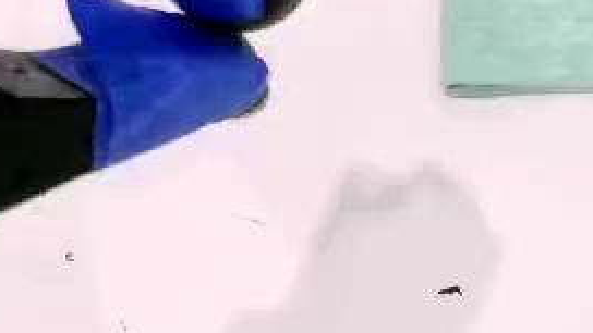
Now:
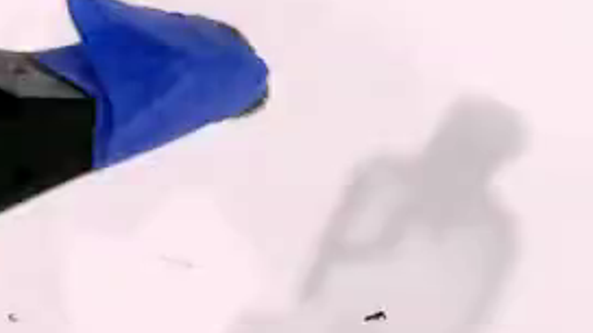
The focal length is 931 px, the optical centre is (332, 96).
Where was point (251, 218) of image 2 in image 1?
[310, 176]
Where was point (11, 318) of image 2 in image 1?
[57, 256]
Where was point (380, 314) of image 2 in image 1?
[439, 283]
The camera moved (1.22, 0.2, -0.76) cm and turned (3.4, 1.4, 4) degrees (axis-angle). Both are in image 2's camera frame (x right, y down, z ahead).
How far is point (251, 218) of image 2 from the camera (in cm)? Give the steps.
In image 1: (310, 176)
Lens distortion: too large to triangulate
Depth by eye ≈ 25.6 cm
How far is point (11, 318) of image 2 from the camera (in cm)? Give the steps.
In image 1: (57, 256)
Lens distortion: too large to triangulate
Depth by eye ≈ 31.1 cm
